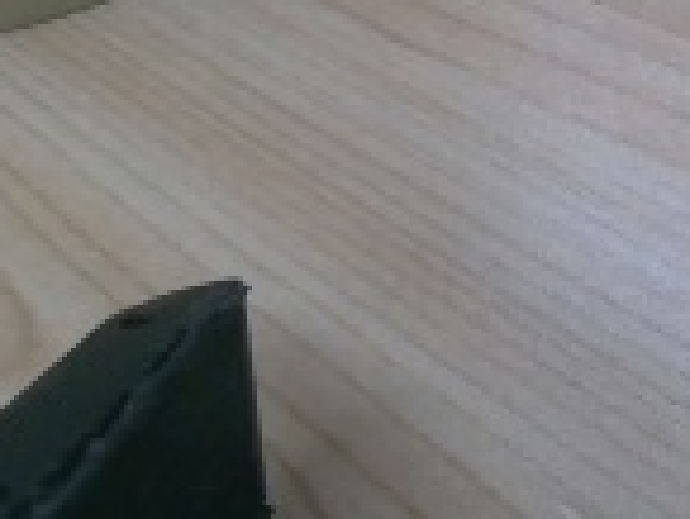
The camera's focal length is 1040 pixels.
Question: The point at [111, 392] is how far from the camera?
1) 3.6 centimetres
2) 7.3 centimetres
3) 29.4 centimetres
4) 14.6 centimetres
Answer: 2

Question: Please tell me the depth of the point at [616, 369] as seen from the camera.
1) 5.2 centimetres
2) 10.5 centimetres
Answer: 2

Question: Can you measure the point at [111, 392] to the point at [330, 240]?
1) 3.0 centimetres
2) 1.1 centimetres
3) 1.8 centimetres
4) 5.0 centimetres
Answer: 4

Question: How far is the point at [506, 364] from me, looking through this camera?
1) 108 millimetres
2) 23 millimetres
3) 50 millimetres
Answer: 1

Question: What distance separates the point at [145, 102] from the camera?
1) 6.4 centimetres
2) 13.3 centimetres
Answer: 2

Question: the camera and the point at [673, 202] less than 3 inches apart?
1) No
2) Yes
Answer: 1

